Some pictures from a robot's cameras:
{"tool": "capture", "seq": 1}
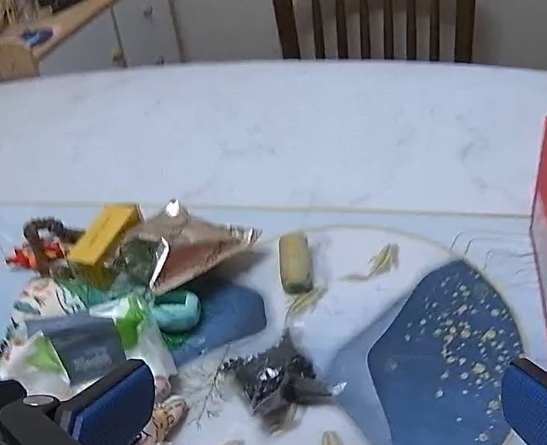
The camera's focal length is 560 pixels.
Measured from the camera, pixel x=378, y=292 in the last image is 39.3 cm away.
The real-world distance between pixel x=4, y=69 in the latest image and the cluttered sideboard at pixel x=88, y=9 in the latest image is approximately 26.0 cm.
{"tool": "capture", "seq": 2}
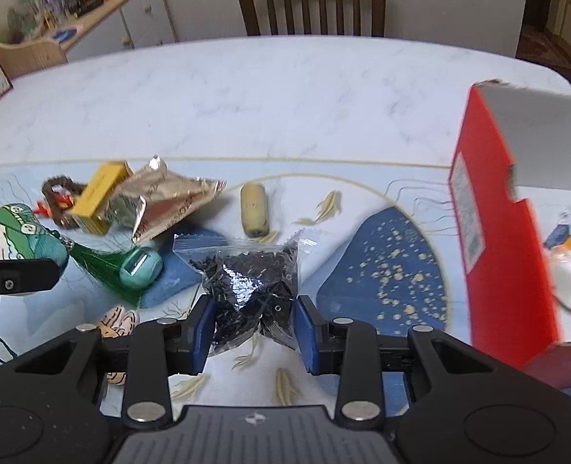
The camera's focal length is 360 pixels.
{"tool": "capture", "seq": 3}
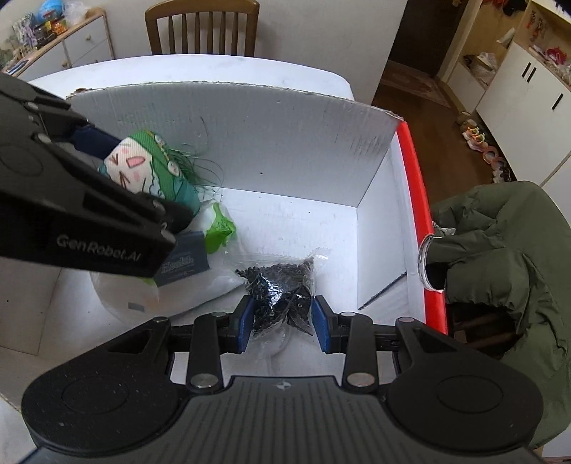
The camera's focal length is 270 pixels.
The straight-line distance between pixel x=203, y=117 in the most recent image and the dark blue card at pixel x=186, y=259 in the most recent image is 10.5 cm.
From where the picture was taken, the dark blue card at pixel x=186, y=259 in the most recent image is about 15.8 cm away.
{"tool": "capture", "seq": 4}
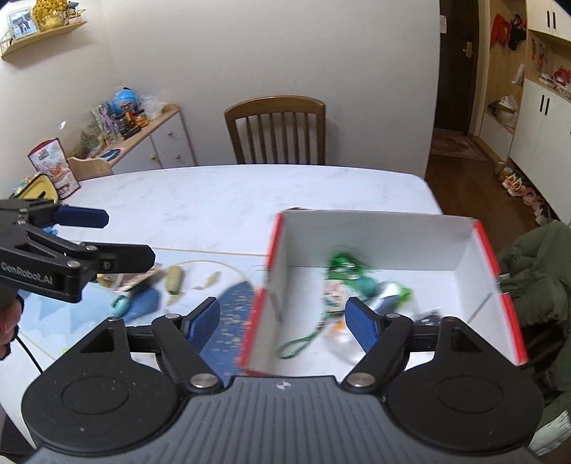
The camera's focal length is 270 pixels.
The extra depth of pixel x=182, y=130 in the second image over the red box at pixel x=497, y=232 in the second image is 20.6 cm.
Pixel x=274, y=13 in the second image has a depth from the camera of 100.3 cm.
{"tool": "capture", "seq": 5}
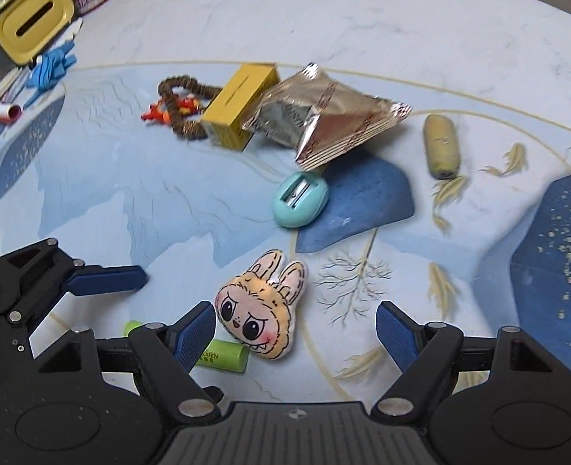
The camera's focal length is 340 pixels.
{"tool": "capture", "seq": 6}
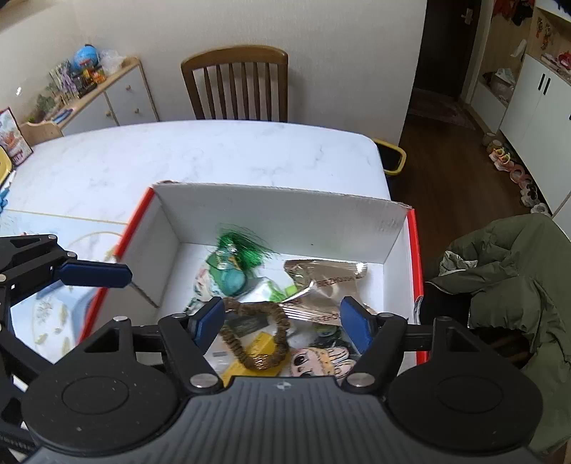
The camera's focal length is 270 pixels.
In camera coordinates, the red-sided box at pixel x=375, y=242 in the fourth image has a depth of 36.1 cm.
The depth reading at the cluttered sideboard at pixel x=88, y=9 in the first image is 103.8 cm.
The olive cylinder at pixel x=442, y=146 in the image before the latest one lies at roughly 21.4 cm from the camera.
